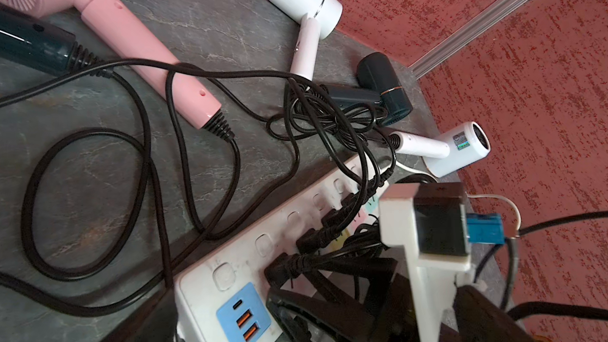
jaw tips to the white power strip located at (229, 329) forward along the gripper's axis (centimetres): 6
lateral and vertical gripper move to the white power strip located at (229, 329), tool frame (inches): left by 2, down by 4
